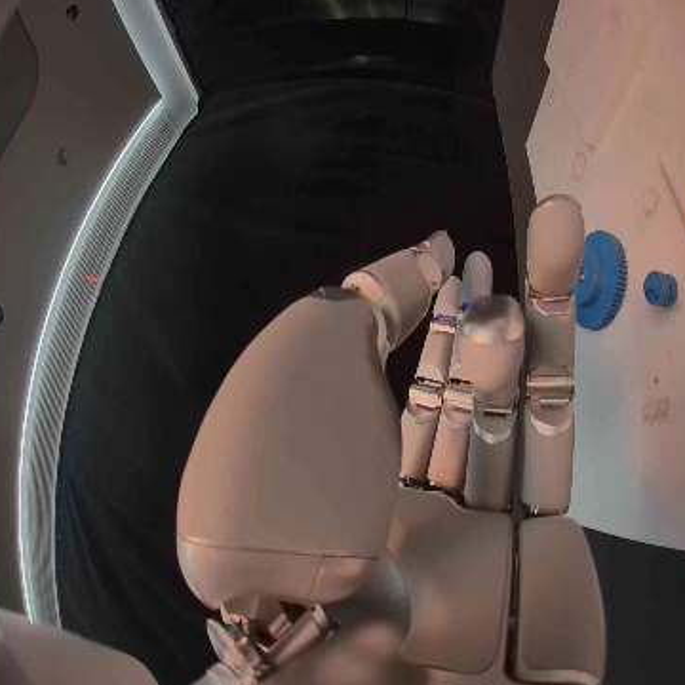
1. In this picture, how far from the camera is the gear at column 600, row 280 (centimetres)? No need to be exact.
12 centimetres
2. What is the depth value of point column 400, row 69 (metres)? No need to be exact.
0.86 metres
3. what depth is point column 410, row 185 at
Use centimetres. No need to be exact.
75 centimetres
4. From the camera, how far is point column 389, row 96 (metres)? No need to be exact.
0.87 metres
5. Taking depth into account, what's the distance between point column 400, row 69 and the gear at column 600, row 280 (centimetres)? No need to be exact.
118 centimetres
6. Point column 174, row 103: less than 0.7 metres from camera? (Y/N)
N
